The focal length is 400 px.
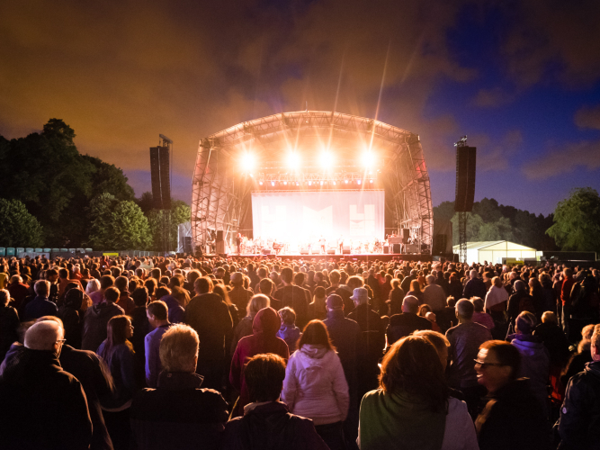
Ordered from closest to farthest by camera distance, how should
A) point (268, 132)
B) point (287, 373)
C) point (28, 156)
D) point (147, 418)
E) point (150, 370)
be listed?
1. point (147, 418)
2. point (287, 373)
3. point (150, 370)
4. point (268, 132)
5. point (28, 156)

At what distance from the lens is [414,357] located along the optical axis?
74.2 inches

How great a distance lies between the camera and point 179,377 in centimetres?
216

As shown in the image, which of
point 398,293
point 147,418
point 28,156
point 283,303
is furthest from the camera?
point 28,156

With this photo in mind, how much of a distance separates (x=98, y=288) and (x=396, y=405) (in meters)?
5.24

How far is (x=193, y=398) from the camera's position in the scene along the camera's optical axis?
6.95 ft

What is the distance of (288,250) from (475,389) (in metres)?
24.9

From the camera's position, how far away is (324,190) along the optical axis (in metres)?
29.0

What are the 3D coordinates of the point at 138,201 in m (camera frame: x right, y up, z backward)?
(-24.89, 3.69, -62.68)

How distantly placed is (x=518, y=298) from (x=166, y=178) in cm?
1999

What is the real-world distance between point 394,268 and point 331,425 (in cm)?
991

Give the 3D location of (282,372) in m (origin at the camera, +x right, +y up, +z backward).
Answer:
(-0.09, -0.75, -2.07)

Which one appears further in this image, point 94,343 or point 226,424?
point 94,343

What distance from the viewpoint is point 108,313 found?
4434mm

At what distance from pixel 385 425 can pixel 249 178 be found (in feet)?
97.6

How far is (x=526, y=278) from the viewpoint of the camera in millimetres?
10740

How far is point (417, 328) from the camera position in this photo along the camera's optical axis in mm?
4466

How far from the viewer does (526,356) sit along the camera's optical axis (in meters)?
3.73

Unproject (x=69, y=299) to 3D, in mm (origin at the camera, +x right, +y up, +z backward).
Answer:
(-2780, -896, -4909)

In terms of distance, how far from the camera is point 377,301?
26.2 feet

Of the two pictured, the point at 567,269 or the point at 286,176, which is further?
the point at 286,176

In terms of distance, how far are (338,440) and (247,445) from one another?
1447 millimetres
